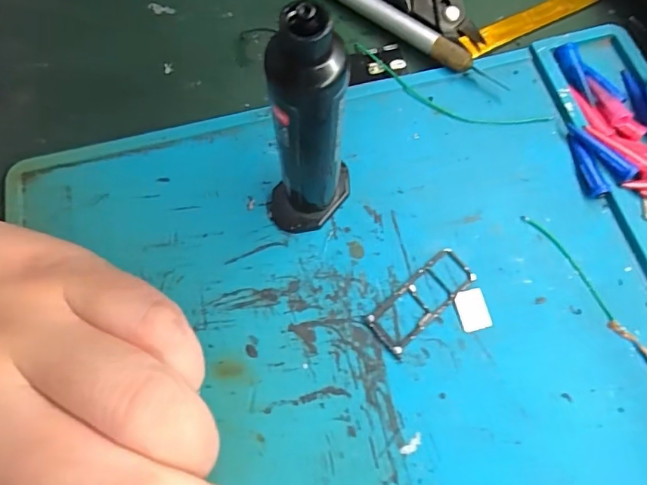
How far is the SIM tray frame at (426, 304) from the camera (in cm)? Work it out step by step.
Edge pixels: (461, 259), (379, 342)
True span: about 3.8 cm
Span in the image = sqrt((461 - 379)^2 + (342 - 259)^2) = 117 px
Focal length: about 480 px
Distance from the camera = focal length * true span / span in the image = 480 * 3.8 / 117 = 15.6 cm
